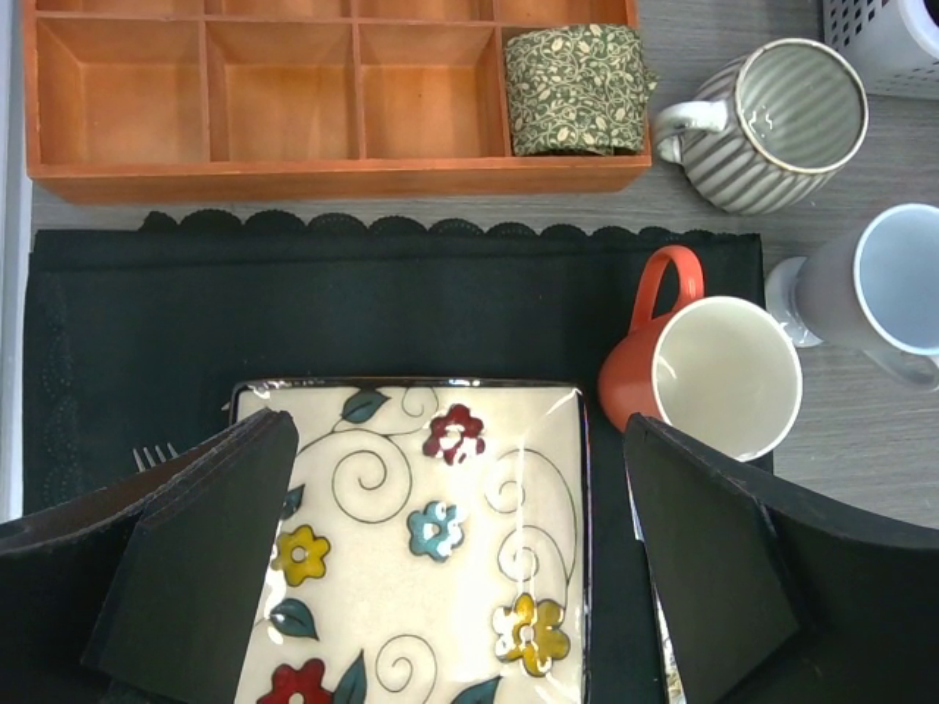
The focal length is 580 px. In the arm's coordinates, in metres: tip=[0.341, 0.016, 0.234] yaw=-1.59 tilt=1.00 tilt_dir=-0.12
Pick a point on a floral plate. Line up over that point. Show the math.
Floral plate: at (429, 572)
Spot straight below the gripper: (412, 422)
Error right in the image ~ 0.011 m
Error up in the image ~ -0.089 m
Image right, in the arm's axes = (cos(yaw), sin(yaw)) = (cos(-1.59), sin(-1.59)) = (-0.019, -1.000)
Image up, in the arm's axes = (-sin(yaw), cos(yaw)) = (1.000, -0.019)
Move = error right * image right + error up * image up = 0.011 * (-0.019, -1.000) + (-0.089) * (1.000, -0.019) = (-0.089, -0.009) m
Target = tip + move = (0.341, 0.016) + (-0.089, -0.009) = (0.252, 0.007) m
Length of the move = sqrt((-0.089)**2 + (-0.009)**2) = 0.089 m
Already lined up (within 0.02 m)? 0.089 >= 0.02, so no
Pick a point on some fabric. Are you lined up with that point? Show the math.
Fabric: at (581, 84)
Spot straight below the gripper: (412, 422)
Error right in the image ~ 0.087 m
Error up in the image ~ 0.185 m
Image right, in the arm's axes = (cos(yaw), sin(yaw)) = (cos(-1.59), sin(-1.59)) = (-0.019, -1.000)
Image up, in the arm's axes = (-sin(yaw), cos(yaw)) = (1.000, -0.019)
Move = error right * image right + error up * image up = 0.087 * (-0.019, -1.000) + 0.185 * (1.000, -0.019) = (0.183, -0.091) m
Target = tip + move = (0.341, 0.016) + (0.183, -0.091) = (0.524, -0.075) m
Length of the move = sqrt(0.183**2 + (-0.091)**2) = 0.204 m
Lined up (within 0.02 m)? 0.204 >= 0.02, so no
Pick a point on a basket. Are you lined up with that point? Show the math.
Basket: at (888, 37)
Spot straight below the gripper: (412, 422)
Error right in the image ~ 0.287 m
Error up in the image ~ 0.235 m
Image right, in the arm's axes = (cos(yaw), sin(yaw)) = (cos(-1.59), sin(-1.59)) = (-0.019, -1.000)
Image up, in the arm's axes = (-sin(yaw), cos(yaw)) = (1.000, -0.019)
Move = error right * image right + error up * image up = 0.287 * (-0.019, -1.000) + 0.235 * (1.000, -0.019) = (0.230, -0.291) m
Target = tip + move = (0.341, 0.016) + (0.230, -0.291) = (0.571, -0.275) m
Length of the move = sqrt(0.230**2 + (-0.291)**2) = 0.371 m
Lined up (within 0.02 m)? 0.371 >= 0.02, so no
